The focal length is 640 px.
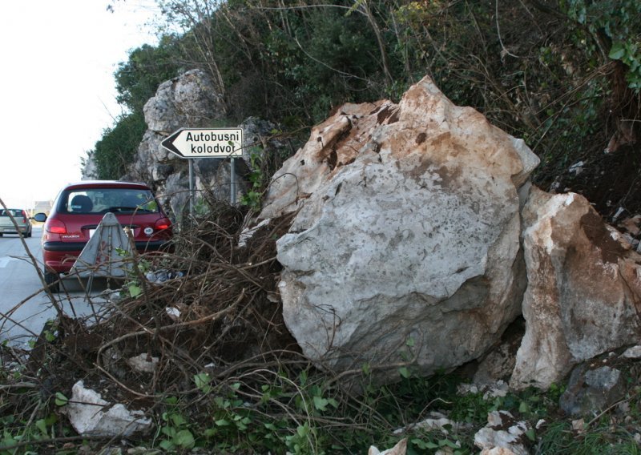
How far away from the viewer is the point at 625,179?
5.66 metres

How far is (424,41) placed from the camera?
9812 millimetres

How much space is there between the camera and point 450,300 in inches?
167

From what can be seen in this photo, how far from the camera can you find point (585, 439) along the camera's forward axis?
339cm

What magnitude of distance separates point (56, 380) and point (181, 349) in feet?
2.73

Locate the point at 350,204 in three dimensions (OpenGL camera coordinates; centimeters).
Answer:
(21, 16, -444)

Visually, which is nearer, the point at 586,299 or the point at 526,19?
the point at 586,299

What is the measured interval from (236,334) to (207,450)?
3.15 ft

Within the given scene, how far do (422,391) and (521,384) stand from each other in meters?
0.65

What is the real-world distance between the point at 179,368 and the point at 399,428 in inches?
58.1

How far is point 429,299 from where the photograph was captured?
4.16 metres

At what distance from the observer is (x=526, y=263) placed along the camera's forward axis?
425 cm

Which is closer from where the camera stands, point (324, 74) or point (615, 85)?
point (615, 85)

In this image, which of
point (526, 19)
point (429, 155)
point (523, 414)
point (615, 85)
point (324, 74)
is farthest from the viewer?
point (324, 74)

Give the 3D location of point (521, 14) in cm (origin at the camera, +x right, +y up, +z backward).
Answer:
(261, 276, -838)

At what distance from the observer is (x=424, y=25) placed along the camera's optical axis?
31.0 feet

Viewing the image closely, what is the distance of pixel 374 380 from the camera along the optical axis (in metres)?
4.25

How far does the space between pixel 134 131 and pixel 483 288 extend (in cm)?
2014

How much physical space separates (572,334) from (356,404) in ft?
4.70

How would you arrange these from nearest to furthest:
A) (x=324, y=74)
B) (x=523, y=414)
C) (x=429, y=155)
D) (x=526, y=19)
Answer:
(x=523, y=414) → (x=429, y=155) → (x=526, y=19) → (x=324, y=74)

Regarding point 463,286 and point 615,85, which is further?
point 615,85

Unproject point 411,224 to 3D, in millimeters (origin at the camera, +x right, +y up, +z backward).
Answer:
(607, 19, -4305)

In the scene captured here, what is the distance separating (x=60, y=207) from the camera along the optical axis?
9.82 meters
